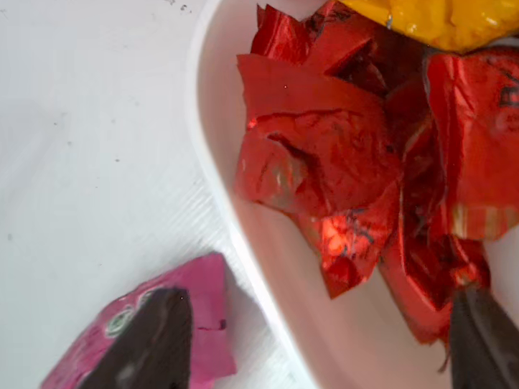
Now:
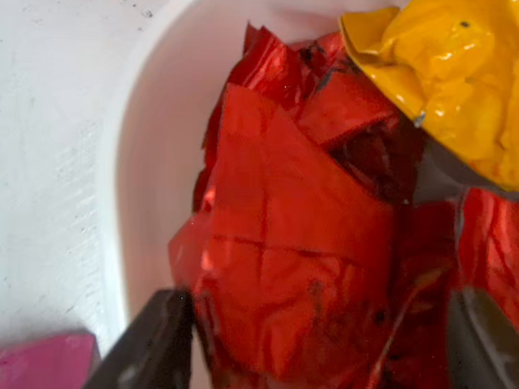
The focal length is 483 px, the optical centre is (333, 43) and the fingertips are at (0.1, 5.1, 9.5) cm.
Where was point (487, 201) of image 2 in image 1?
[448, 63]
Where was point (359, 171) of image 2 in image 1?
[360, 87]
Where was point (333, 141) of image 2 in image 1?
[331, 69]
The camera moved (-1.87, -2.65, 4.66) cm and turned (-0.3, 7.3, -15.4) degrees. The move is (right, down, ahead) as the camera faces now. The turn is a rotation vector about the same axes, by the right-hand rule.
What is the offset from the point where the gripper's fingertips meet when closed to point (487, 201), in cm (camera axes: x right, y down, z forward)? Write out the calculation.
Same point in image 1: (448, 63)
Lens distortion: small
With the camera's turn undone = (448, 63) rotated by (0.3, -7.3, 15.4) degrees = (376, 81)
Parallax in y = 81 - 201 = -120 px
Pixels from centre = 81 - 43 = 38 px
Depth = (focal length · move down - pixels from centre · move ahead) / parallax = (483 · (-2.65) - 38 · 4.66) / (-120) = (-1279.95 - 177.08) / (-120) = -1457.03 / (-120) = 12.1 cm
Right of the camera ≈ 3.9 cm
Down from the camera ≈ 3.7 cm
From the fingertips = (right, down, depth) - fingertips = (3.9, 3.7, 12.1) - (0.1, 5.1, 9.5) = (3.8, -1.4, 2.6) cm
Is that point where the fingertips would close? no
